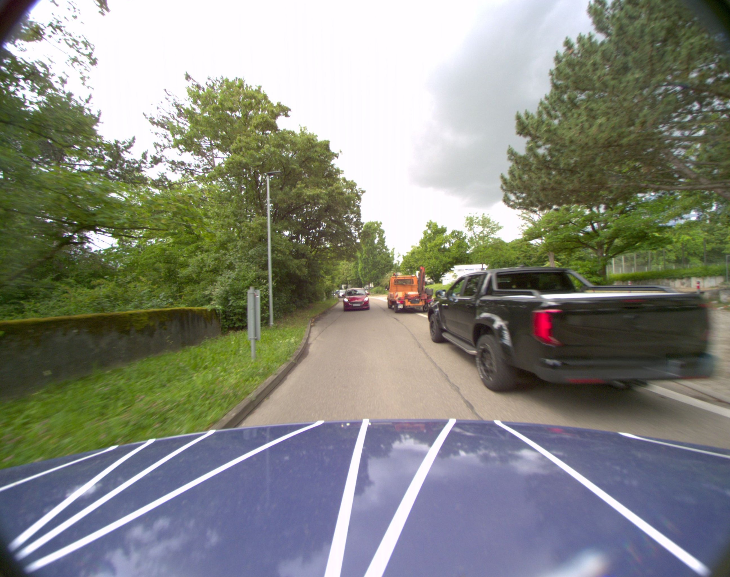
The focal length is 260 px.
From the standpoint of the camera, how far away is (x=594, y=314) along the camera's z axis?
211cm

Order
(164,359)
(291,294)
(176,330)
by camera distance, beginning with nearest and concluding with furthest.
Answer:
(164,359) → (176,330) → (291,294)

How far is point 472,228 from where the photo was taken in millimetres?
39383

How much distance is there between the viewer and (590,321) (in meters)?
2.12

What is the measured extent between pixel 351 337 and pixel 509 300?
619 cm

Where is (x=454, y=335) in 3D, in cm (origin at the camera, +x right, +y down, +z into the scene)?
(182, 90, 527)

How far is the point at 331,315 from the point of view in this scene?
16520 mm

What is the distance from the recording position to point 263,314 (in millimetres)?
10077

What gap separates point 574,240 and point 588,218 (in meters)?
3.26

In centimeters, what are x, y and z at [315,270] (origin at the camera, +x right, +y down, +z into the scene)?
(-327, -131, 1640)

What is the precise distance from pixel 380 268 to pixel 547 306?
60.1 m

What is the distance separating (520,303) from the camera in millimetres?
3139

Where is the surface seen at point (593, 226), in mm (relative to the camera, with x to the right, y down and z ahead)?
(22876, -6462, 25777)

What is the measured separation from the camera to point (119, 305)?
37.4 feet

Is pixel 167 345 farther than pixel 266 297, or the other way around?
pixel 266 297

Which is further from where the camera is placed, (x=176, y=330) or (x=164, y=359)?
(x=176, y=330)

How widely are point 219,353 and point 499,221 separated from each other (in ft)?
138

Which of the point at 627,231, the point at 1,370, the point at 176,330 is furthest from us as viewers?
the point at 627,231

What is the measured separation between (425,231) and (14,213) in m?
42.7

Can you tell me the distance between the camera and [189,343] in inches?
259

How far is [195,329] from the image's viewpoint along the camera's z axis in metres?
7.09

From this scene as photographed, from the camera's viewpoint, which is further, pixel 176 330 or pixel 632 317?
pixel 176 330

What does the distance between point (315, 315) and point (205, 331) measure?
7.46 meters
